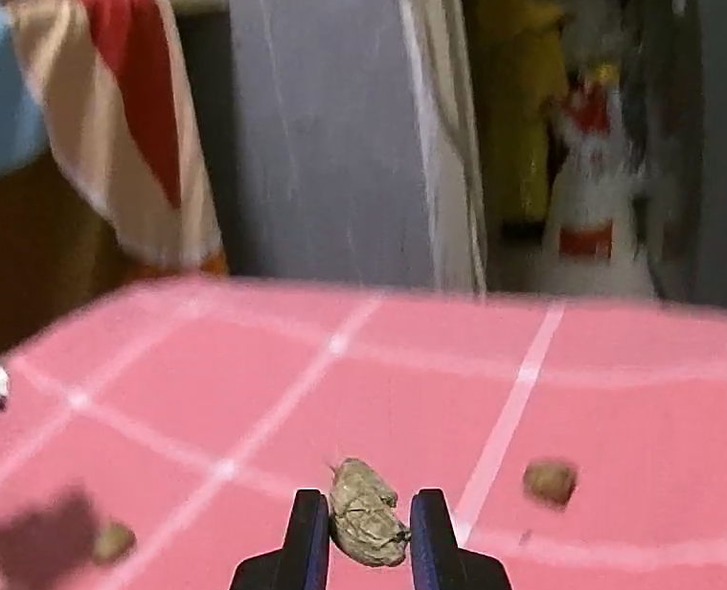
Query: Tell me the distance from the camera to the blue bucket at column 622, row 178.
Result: Not in frame
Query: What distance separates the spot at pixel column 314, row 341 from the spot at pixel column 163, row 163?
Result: 30.8 centimeters
